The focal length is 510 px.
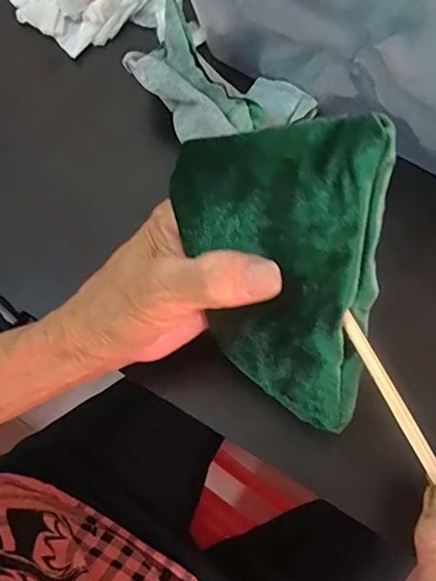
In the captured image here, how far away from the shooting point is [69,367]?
0.276 m

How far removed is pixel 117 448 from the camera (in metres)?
0.524

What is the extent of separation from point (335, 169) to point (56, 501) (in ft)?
1.216

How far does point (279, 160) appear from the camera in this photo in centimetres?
20.5

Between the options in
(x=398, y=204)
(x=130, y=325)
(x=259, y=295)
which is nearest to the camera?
(x=259, y=295)

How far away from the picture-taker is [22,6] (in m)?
0.423

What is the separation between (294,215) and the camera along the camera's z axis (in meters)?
0.207

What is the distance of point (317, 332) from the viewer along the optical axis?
222mm

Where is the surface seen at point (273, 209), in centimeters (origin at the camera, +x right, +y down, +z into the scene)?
(2.4, -3.1, 21.2)

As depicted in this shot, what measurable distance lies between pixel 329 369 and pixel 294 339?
21mm

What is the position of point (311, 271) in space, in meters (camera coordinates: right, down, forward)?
(0.039, -0.007, 0.213)

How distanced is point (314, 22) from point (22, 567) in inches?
15.20

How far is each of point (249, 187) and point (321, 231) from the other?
0.112ft

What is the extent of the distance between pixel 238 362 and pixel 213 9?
236 mm

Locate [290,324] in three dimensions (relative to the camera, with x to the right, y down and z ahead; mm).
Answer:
(34, 16, 233)

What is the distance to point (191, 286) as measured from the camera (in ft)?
0.700

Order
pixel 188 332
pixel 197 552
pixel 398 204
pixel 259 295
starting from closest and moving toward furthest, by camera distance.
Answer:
1. pixel 259 295
2. pixel 188 332
3. pixel 398 204
4. pixel 197 552

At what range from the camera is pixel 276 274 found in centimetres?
20.8

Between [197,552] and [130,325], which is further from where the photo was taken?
[197,552]

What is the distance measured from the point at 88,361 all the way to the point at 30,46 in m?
0.281

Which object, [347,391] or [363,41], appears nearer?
[347,391]

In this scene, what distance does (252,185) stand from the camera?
0.211 m

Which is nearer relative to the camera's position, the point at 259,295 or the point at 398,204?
the point at 259,295
